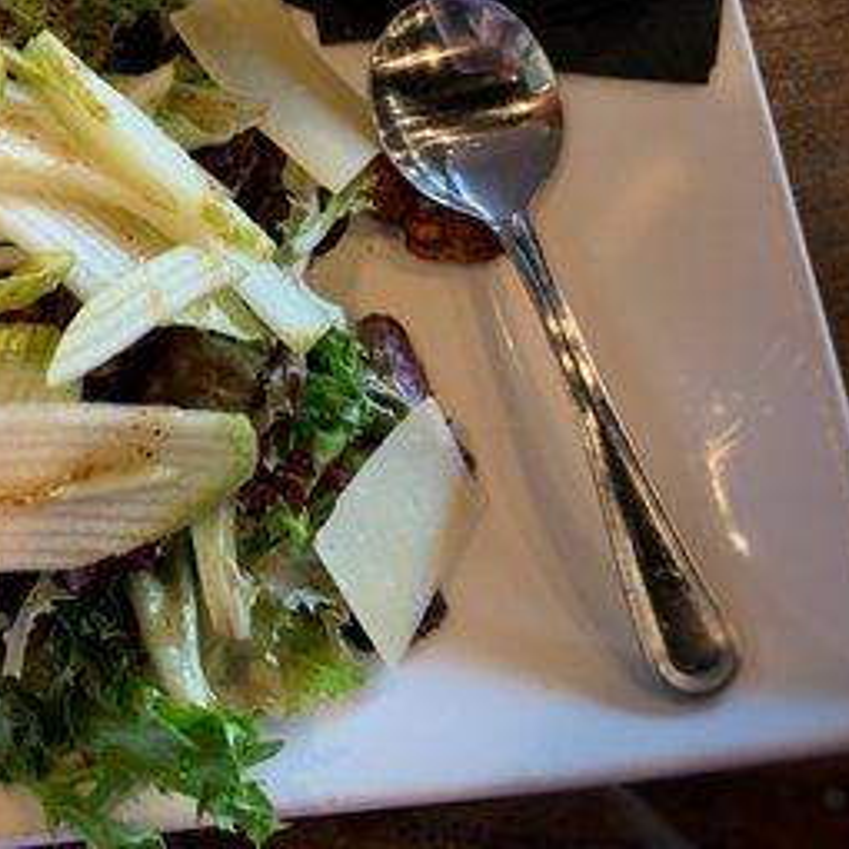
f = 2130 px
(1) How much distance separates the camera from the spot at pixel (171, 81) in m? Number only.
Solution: 0.433
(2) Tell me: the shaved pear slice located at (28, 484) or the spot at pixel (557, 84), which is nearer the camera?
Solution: shaved pear slice located at (28, 484)
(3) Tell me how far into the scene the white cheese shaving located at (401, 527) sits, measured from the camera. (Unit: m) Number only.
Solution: 0.401
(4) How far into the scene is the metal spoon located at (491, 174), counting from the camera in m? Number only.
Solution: 0.432
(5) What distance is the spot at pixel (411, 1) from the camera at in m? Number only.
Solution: 0.447
